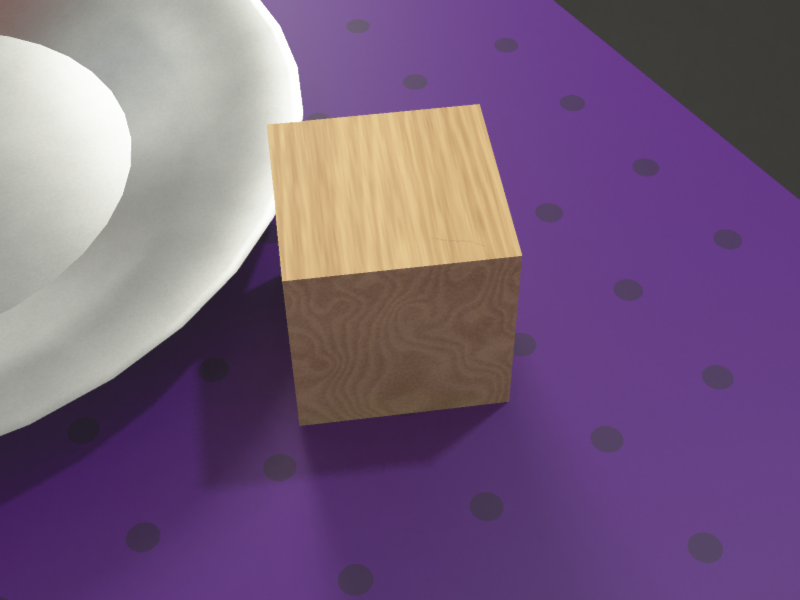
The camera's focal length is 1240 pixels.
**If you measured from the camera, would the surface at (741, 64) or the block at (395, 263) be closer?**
The block at (395, 263).

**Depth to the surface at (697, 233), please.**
353 millimeters.

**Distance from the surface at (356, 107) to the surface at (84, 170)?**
87 millimeters.

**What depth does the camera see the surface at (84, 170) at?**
368 millimeters.

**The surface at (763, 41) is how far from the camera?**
1587 millimeters.

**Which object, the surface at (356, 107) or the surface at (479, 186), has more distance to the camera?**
The surface at (356, 107).

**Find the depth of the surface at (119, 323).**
311 millimeters.

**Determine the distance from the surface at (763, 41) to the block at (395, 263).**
1432 millimeters.

